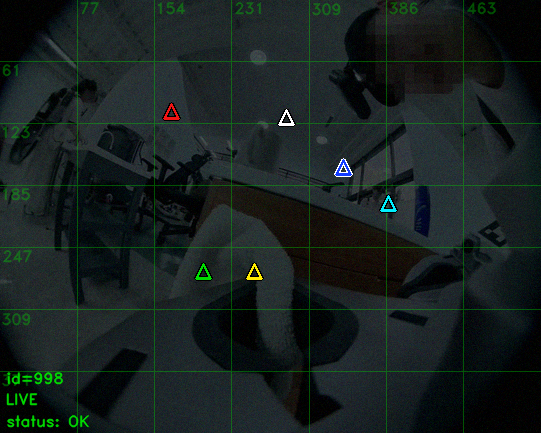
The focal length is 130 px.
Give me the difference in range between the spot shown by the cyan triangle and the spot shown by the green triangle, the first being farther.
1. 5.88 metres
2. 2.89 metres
2
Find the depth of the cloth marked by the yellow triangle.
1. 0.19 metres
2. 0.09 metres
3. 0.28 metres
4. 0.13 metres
2
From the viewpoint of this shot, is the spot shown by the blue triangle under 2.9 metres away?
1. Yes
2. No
2
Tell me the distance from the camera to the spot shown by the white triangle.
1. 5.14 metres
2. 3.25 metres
1
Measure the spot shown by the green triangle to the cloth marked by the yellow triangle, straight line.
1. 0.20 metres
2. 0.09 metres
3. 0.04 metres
3
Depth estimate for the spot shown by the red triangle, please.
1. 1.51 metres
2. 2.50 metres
2
